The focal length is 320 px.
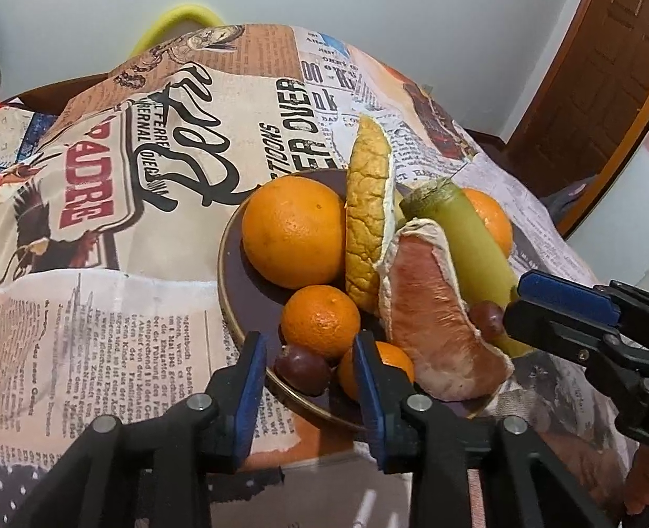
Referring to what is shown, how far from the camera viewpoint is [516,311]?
0.114 metres

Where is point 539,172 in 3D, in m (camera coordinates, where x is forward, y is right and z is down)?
(1.776, 1.456, -0.606)

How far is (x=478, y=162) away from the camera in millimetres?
394

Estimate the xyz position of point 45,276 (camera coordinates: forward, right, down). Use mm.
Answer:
(128, -151, 8)

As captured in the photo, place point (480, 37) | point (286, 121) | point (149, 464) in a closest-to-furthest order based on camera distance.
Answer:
point (149, 464) → point (286, 121) → point (480, 37)

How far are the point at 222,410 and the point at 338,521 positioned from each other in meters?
0.085

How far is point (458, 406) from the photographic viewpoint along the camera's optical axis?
0.486 feet

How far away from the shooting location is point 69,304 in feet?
0.404

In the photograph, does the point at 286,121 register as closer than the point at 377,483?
No

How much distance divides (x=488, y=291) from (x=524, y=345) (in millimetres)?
41

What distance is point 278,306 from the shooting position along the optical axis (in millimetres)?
169

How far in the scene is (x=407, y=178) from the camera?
0.975 feet

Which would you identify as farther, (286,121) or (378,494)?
(286,121)

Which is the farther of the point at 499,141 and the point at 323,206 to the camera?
the point at 499,141

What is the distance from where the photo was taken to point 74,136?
27.3 cm

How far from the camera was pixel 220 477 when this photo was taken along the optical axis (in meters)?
0.108

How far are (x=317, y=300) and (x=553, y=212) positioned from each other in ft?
6.009

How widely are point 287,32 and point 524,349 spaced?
569 millimetres

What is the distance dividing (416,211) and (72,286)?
7.21 inches

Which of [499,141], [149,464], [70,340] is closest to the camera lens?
[149,464]

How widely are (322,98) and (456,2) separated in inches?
58.48

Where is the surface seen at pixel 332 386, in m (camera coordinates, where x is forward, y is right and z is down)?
(0.142, 0.004, 0.056)

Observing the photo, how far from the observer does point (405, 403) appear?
7.8 cm
